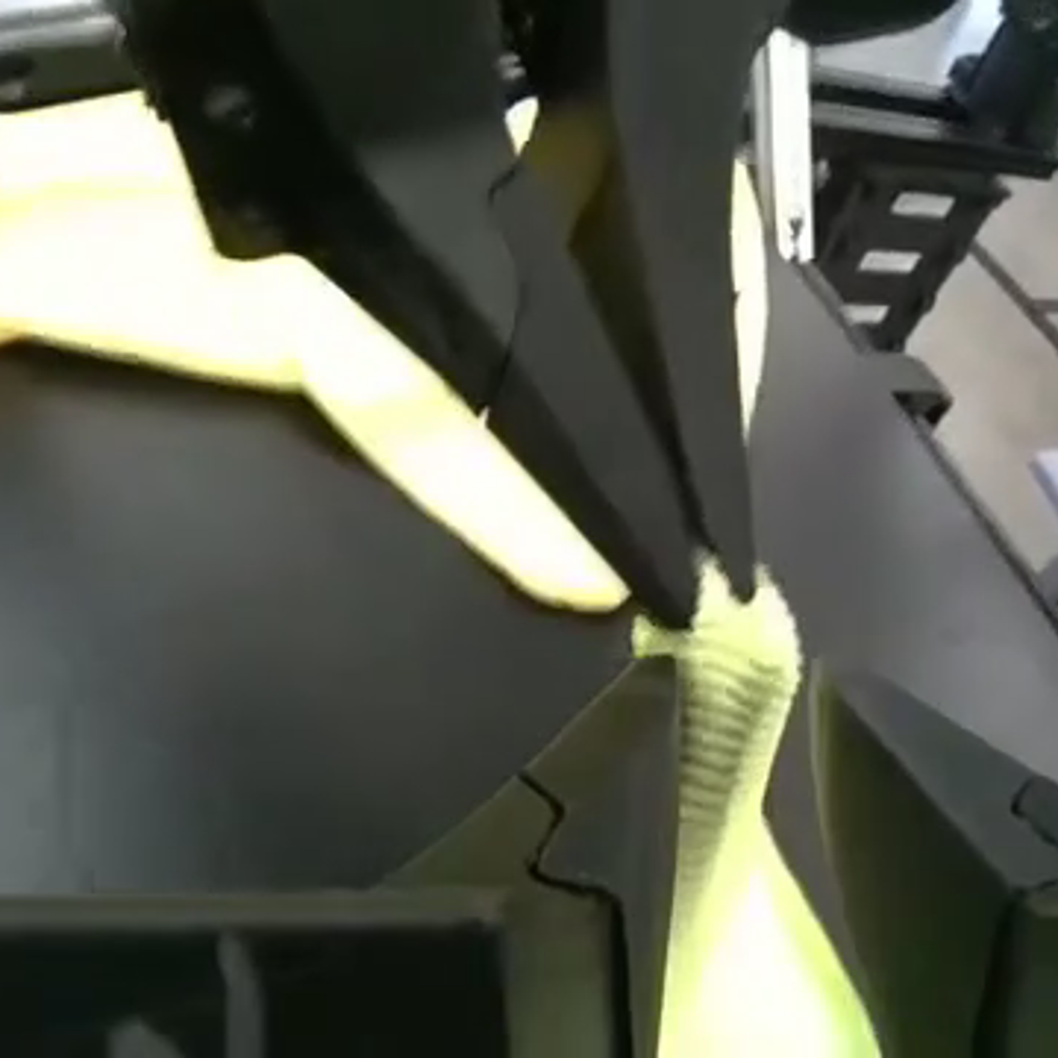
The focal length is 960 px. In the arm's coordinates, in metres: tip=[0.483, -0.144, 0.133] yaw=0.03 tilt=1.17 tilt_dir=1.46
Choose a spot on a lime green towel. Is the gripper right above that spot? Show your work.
Lime green towel: at (718, 692)
Where the gripper would land: (724, 747)
Offset right in the image ≈ -0.002 m
Offset up in the image ≈ 0.005 m
Image right, in the arm's axes = (cos(yaw), sin(yaw)) = (cos(0.03), sin(0.03)) = (1.000, 0.030)
Image up, in the arm's axes = (-sin(yaw), cos(yaw)) = (-0.030, 1.000)
Move = offset right * image right + offset up * image up = -0.002 * (1.000, 0.030) + 0.005 * (-0.030, 1.000) = (-0.002, 0.005) m
Target = tip + move = (0.483, -0.144) + (-0.002, 0.005) = (0.481, -0.139) m
Distance to move = sqrt((-0.002)^2 + 0.005^2) = 0.005 m
Lined up (within 0.02 m)? 0.005 < 0.02, so yes
